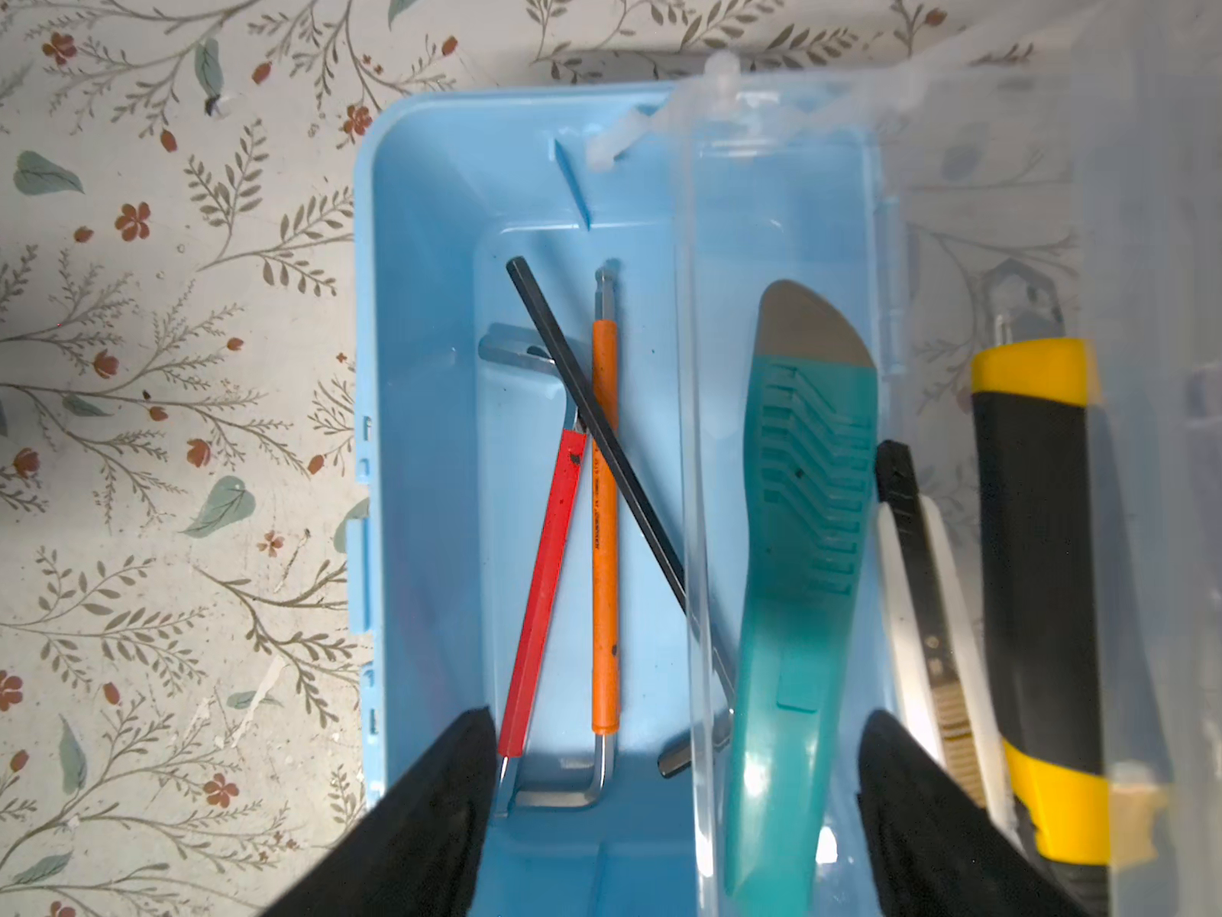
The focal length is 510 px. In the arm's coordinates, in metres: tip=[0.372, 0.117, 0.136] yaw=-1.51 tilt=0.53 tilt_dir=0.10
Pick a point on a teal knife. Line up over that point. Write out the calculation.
Teal knife: at (804, 509)
Going straight down, the gripper lands at: (680, 597)
Error right in the picture ≈ 0.032 m
Error up in the picture ≈ 0.038 m
Picture right, in the arm's axes = (cos(yaw), sin(yaw)) = (cos(-1.51), sin(-1.51)) = (0.061, -0.998)
Picture up, in the arm's axes = (-sin(yaw), cos(yaw)) = (0.998, 0.061)
Move = error right * picture right + error up * picture up = 0.032 * (0.061, -0.998) + 0.038 * (0.998, 0.061) = (0.040, -0.030) m
Target = tip + move = (0.372, 0.117) + (0.040, -0.030) = (0.412, 0.087) m
Length of the move = sqrt(0.040^2 + (-0.030)^2) = 0.050 m
Lined up to begin with (within 0.02 m)? 0.050 >= 0.02, so no
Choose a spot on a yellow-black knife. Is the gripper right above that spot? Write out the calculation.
Yellow-black knife: at (1035, 556)
Going straight down, the gripper lands at: (680, 597)
Error right in the picture ≈ 0.091 m
Error up in the picture ≈ 0.027 m
Picture right, in the arm's axes = (cos(yaw), sin(yaw)) = (cos(-1.51), sin(-1.51)) = (0.061, -0.998)
Picture up, in the arm's axes = (-sin(yaw), cos(yaw)) = (0.998, 0.061)
Move = error right * picture right + error up * picture up = 0.091 * (0.061, -0.998) + 0.027 * (0.998, 0.061) = (0.032, -0.089) m
Target = tip + move = (0.372, 0.117) + (0.032, -0.089) = (0.404, 0.028) m
Length of the move = sqrt(0.032^2 + (-0.089)^2) = 0.095 m
Lined up (within 0.02 m)? 0.095 >= 0.02, so no
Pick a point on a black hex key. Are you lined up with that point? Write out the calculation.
Black hex key: at (627, 476)
Going straight down, the gripper lands at: (680, 597)
Error right in the picture ≈ -0.021 m
Error up in the picture ≈ 0.047 m
Picture right, in the arm's axes = (cos(yaw), sin(yaw)) = (cos(-1.51), sin(-1.51)) = (0.061, -0.998)
Picture up, in the arm's axes = (-sin(yaw), cos(yaw)) = (0.998, 0.061)
Move = error right * picture right + error up * picture up = -0.021 * (0.061, -0.998) + 0.047 * (0.998, 0.061) = (0.046, 0.024) m
Target = tip + move = (0.372, 0.117) + (0.046, 0.024) = (0.418, 0.141) m
Length of the move = sqrt(0.046^2 + 0.024^2) = 0.052 m
Lined up (within 0.02 m)? 0.052 >= 0.02, so no
